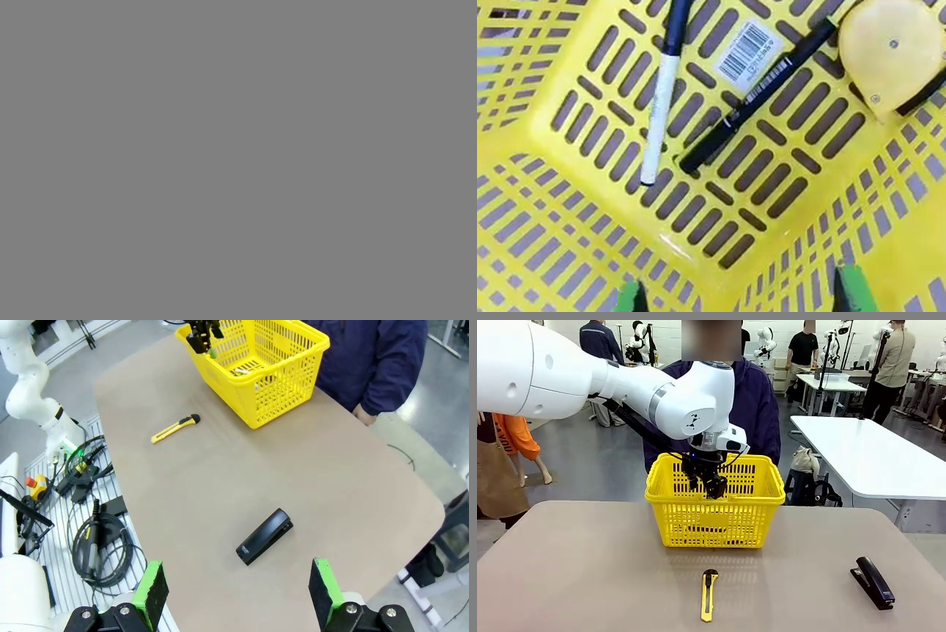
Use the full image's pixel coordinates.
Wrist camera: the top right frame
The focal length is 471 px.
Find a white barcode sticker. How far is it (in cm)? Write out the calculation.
Location: (749, 52)
Opposite edges: (729, 81), (768, 28)
Span in the image = √((768 - 729)² + (81 - 28)²) = 66 px
True span ≈ 4.0 cm
Distance from the camera = focal length × true span / span in the image = 471 × 4.0 / 66 = 28.5 cm
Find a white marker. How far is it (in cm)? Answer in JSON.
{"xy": [662, 74], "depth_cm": 27.9}
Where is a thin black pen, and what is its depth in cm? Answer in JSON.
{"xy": [757, 95], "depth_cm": 26.9}
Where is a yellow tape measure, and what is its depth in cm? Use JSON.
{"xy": [893, 52], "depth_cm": 22.9}
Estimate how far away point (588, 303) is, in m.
0.254
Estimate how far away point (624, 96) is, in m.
0.302
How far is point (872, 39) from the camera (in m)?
0.230
